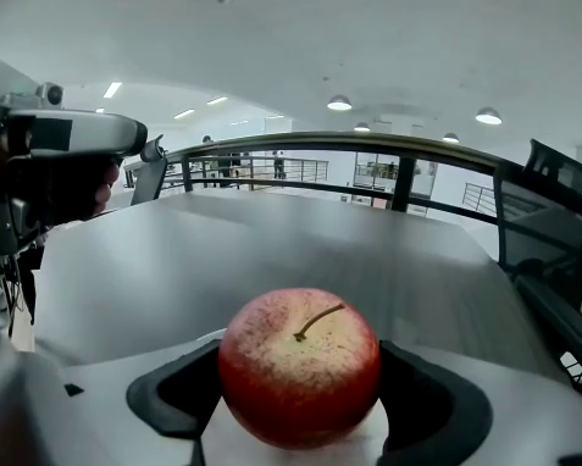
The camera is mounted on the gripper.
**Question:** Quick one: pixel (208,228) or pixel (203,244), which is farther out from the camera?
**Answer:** pixel (208,228)

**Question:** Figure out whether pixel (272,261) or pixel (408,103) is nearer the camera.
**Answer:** pixel (272,261)

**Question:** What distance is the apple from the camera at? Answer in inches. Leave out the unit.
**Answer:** 2.3

